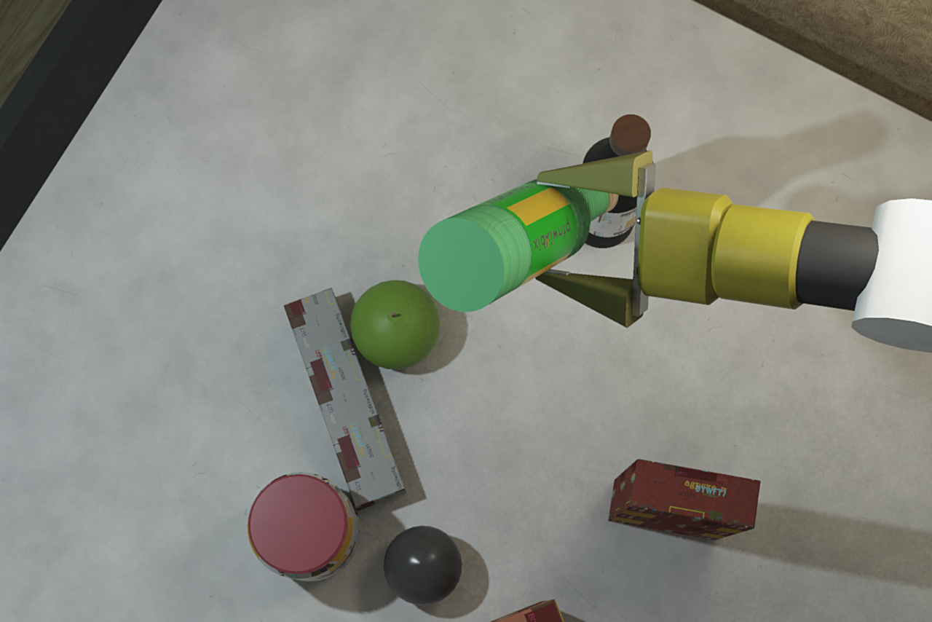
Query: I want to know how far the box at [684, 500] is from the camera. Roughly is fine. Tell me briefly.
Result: Looking through the camera, the box at [684, 500] is about 1.1 m away.
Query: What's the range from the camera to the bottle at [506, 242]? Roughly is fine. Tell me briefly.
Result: Along the camera's viewing axis, the bottle at [506, 242] is 0.9 m out.
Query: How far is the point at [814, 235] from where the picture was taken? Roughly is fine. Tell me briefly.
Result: Along the camera's viewing axis, the point at [814, 235] is 0.9 m out.
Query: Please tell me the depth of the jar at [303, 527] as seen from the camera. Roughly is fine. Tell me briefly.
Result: The camera is separated from the jar at [303, 527] by 1.1 m.
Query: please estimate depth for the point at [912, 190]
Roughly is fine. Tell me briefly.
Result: The point at [912, 190] has a depth from the camera of 1.3 m.
